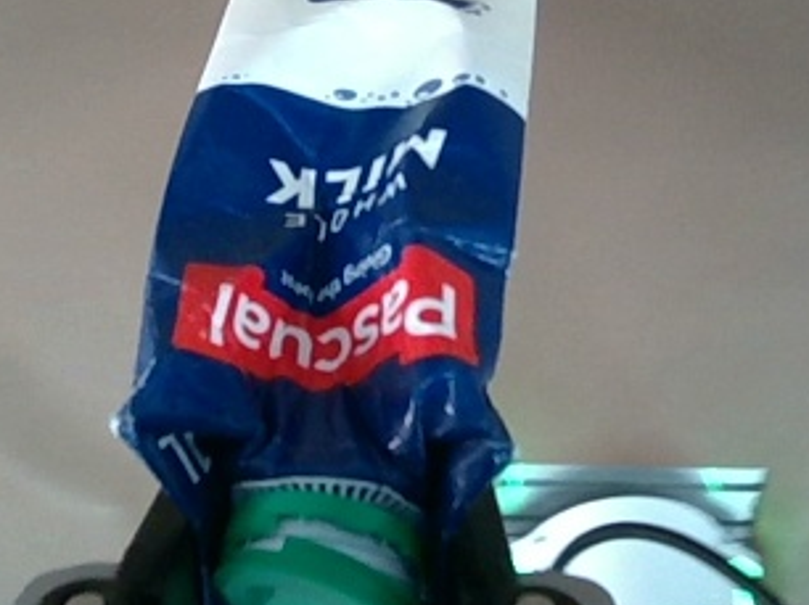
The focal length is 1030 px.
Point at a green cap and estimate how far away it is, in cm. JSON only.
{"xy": [329, 566], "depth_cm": 12.9}
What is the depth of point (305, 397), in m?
0.143
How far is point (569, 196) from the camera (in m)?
0.555
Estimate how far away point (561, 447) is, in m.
0.664
